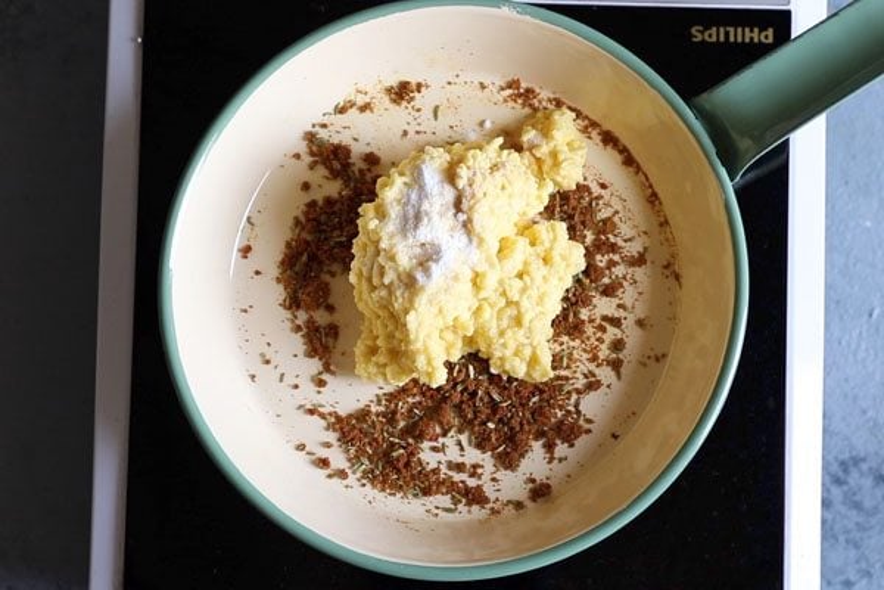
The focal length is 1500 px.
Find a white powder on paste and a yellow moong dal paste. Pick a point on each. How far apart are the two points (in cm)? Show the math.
White powder on paste: at (433, 226), depth ≈ 60.2 cm
Yellow moong dal paste: at (467, 257), depth ≈ 60.2 cm
Difference across the image ≈ 1.8 cm
Depth difference = 60.2 − 60.2 = 0.0 cm
Total distance = √(difference across the image² + depth difference²) = √(1.8² + 0.0²) = 1.8 cm
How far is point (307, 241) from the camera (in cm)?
63.7
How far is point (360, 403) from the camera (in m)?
0.635
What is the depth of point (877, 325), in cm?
72.5
